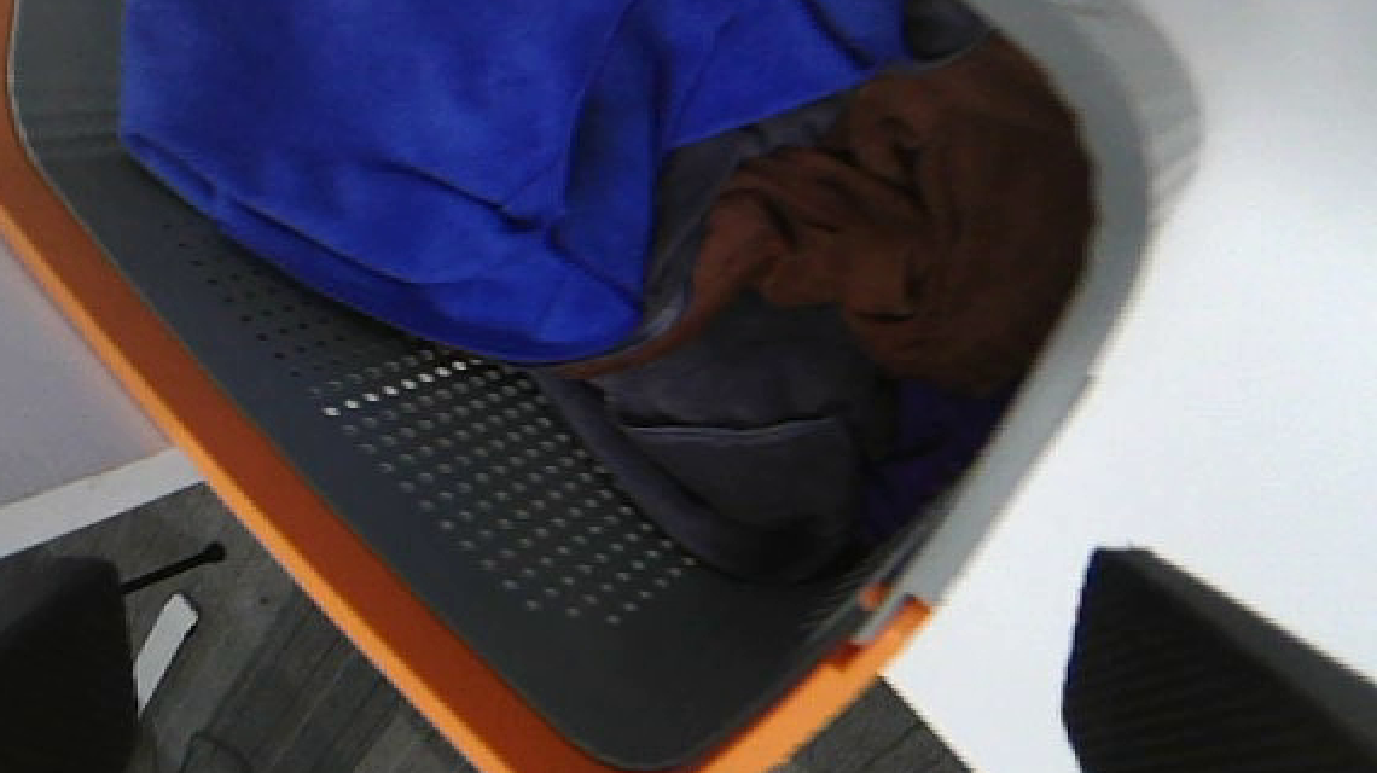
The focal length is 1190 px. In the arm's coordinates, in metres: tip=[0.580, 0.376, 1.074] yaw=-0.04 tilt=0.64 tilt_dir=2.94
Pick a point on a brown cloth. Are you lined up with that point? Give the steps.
Brown cloth: at (931, 211)
Spot straight below the gripper: (1207, 212)
Gap right in the picture: about -0.073 m
Gap up in the picture: about -0.002 m
Picture right, in the arm's axes = (cos(yaw), sin(yaw)) = (cos(-0.04), sin(-0.04)) = (0.999, -0.040)
Picture up, in the arm's axes = (-sin(yaw), cos(yaw)) = (0.040, 0.999)
Move = gap right * picture right + gap up * picture up = -0.073 * (0.999, -0.040) + (-0.002) * (0.040, 0.999) = (-0.073, 0.001) m
New position = tip + move = (0.580, 0.376) + (-0.073, 0.001) = (0.507, 0.377) m
Length of the move = sqrt((-0.073)^2 + 0.001^2) = 0.073 m
Lined up (within 0.02 m)? 0.073 >= 0.02, so no
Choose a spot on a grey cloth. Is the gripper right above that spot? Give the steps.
Grey cloth: at (759, 452)
Spot straight below the gripper: (1207, 212)
Gap right in the picture: about -0.112 m
Gap up in the picture: about -0.085 m
Picture right, in the arm's axes = (cos(yaw), sin(yaw)) = (cos(-0.04), sin(-0.04)) = (0.999, -0.040)
Picture up, in the arm's axes = (-sin(yaw), cos(yaw)) = (0.040, 0.999)
Move = gap right * picture right + gap up * picture up = -0.112 * (0.999, -0.040) + (-0.085) * (0.040, 0.999) = (-0.115, -0.080) m
New position = tip + move = (0.580, 0.376) + (-0.115, -0.080) = (0.465, 0.296) m
Length of the move = sqrt((-0.115)^2 + (-0.080)^2) = 0.140 m
Lined up (within 0.02 m)? 0.140 >= 0.02, so no
